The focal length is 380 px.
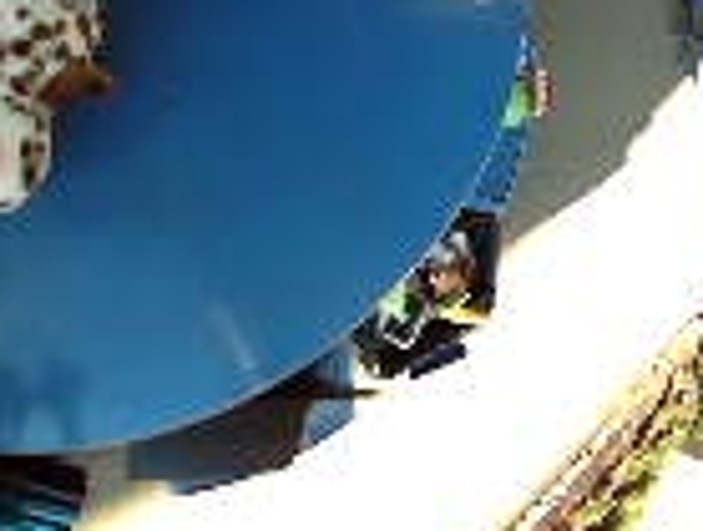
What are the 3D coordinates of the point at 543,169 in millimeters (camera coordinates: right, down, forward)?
(965, -456, 1757)

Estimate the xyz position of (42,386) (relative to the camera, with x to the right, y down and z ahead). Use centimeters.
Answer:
(-25.0, 10.7, 24.7)

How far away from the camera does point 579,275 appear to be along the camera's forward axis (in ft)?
7.617

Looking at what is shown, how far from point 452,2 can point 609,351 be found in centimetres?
388.3

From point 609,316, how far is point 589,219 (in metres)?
1.232

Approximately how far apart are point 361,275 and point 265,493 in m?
1.429

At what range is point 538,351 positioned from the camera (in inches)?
90.65

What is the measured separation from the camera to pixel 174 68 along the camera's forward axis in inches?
9.24

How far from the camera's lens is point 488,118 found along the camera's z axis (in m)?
0.418

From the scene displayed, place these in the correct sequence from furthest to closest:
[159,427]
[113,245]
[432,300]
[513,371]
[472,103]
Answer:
[513,371] → [432,300] → [472,103] → [159,427] → [113,245]

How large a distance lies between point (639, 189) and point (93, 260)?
11.584ft

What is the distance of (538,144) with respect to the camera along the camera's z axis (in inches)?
66.00

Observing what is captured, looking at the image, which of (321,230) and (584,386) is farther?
(584,386)

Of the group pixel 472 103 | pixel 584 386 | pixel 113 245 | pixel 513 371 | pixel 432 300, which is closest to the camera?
pixel 113 245

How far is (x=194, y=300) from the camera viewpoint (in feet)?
0.983

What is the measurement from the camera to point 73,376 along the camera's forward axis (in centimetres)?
26.0

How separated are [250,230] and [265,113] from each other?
9.7cm

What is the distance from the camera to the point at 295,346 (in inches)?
14.52

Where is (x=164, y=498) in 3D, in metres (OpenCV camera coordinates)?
(-0.628, 0.832, 1.124)

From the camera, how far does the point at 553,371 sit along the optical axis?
8.393ft

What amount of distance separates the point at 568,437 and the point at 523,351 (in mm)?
2082

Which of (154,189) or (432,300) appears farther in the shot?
(432,300)

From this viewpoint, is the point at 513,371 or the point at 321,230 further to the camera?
the point at 513,371
